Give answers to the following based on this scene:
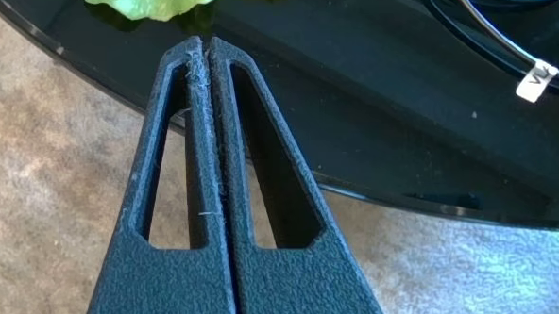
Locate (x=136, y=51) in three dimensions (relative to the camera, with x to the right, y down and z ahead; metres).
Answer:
(-0.076, -0.056, 0.315)

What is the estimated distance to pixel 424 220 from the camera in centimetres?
80.6

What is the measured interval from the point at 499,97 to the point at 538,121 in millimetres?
22

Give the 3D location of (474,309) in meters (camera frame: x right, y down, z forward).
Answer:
(0.214, 0.171, 0.783)

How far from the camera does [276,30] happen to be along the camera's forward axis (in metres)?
0.332

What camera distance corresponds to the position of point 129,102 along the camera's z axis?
312 millimetres

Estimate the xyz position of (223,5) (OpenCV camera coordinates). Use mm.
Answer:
(-31, -83, 330)

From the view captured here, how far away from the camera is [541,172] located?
33.7 cm

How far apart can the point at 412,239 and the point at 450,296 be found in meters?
0.074

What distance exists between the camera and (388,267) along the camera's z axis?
0.779 metres

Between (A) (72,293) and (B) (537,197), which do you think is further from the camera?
(A) (72,293)

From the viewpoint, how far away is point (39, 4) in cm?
31.0

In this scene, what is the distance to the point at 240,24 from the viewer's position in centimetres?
33.0

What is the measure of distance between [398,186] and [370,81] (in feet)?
0.182

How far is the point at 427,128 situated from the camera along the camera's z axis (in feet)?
1.091

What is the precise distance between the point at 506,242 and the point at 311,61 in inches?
21.95

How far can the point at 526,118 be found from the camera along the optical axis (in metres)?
0.343

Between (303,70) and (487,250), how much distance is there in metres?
0.545

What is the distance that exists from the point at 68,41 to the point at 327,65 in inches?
5.42
